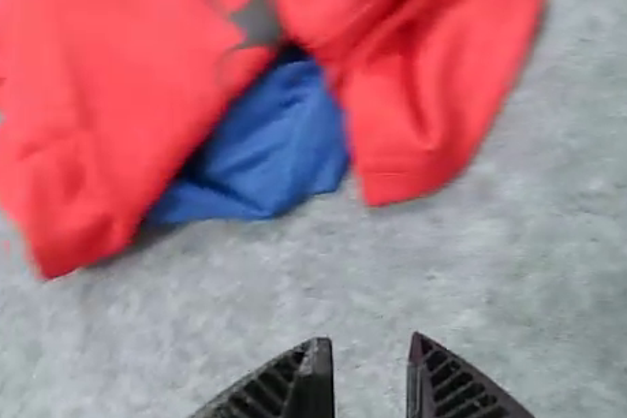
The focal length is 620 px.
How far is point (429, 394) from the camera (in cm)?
10.8
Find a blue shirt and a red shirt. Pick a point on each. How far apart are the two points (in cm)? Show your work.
Blue shirt: at (265, 152), depth ≈ 21.9 cm
Red shirt: at (108, 63), depth ≈ 20.9 cm
Offset in the image plane ≈ 5.8 cm
Depth offset = 21.9 − 20.9 = 1.0 cm
Straight-line distance = √(offset in the image plane² + depth offset²) = √(5.8² + 1.0²) = 5.9 cm
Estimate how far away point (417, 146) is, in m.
0.197
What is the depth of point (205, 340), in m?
0.236
